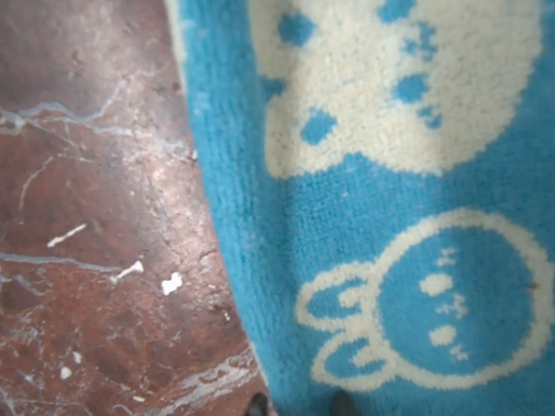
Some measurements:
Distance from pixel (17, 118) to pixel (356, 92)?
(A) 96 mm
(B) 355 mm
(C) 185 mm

A

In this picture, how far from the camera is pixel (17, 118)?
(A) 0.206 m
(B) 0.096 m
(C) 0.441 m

B

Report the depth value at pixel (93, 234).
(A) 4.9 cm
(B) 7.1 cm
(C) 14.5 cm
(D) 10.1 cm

D

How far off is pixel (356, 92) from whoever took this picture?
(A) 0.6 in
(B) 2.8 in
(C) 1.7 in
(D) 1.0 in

B

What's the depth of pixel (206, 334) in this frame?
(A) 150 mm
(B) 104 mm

B

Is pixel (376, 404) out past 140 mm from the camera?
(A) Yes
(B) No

B

